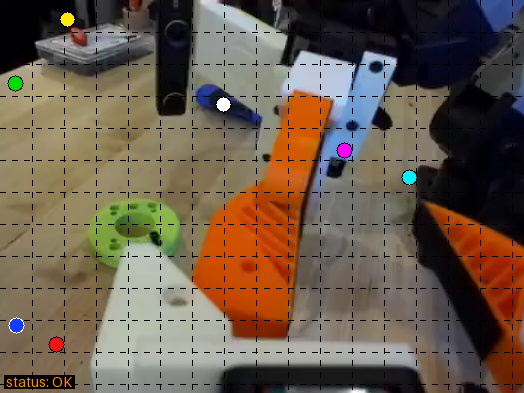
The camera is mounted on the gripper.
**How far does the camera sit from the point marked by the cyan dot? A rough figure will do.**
566 millimetres

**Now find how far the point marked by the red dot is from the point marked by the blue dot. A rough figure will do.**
39 millimetres

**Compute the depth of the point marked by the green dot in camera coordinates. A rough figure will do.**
648 millimetres

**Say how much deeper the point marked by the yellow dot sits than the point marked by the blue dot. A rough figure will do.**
2166 millimetres

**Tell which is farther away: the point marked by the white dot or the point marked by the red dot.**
the point marked by the white dot

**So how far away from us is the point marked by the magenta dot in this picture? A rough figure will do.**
266 millimetres

